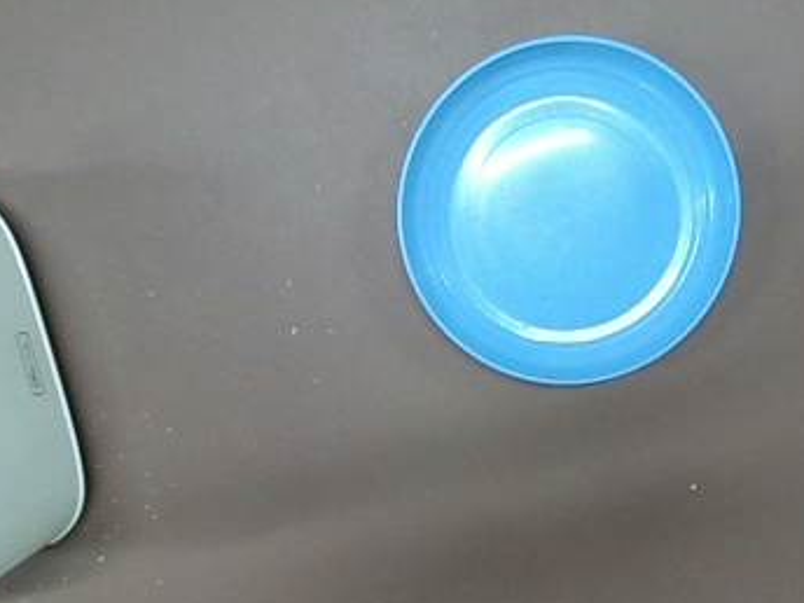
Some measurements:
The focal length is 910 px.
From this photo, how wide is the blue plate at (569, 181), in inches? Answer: I'd put it at 7.8 in.
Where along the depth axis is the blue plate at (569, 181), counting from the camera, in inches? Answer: I'd estimate 21.1 in.
